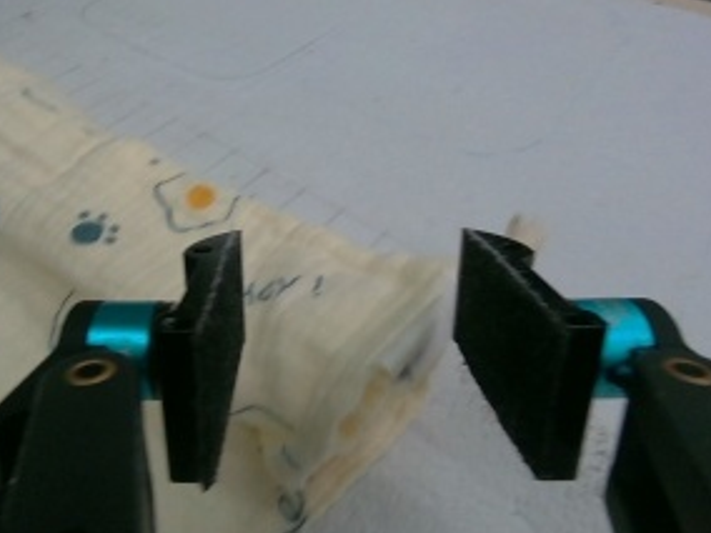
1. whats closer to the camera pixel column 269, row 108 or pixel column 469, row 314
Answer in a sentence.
I'd say pixel column 469, row 314.
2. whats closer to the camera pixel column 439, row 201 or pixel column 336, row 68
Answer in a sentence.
I'd say pixel column 439, row 201.
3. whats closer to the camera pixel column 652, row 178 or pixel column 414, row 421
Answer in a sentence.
I'd say pixel column 414, row 421.
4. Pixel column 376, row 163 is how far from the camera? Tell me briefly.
Somewhere near 0.229 meters.
